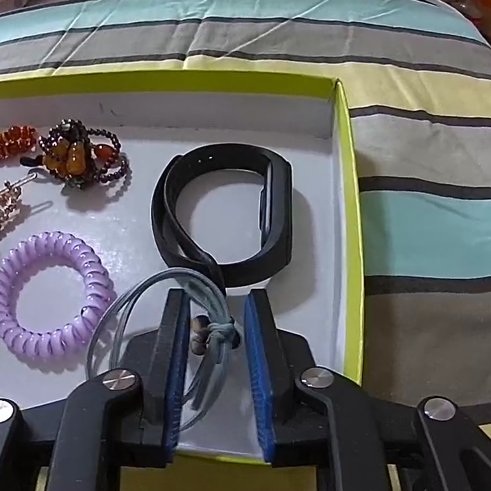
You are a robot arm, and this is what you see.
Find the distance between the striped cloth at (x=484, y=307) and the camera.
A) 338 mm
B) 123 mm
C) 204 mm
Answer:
B) 123 mm
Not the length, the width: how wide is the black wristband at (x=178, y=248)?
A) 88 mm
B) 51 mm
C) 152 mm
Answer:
B) 51 mm
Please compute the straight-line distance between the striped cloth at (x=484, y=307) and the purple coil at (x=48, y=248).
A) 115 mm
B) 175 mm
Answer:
B) 175 mm
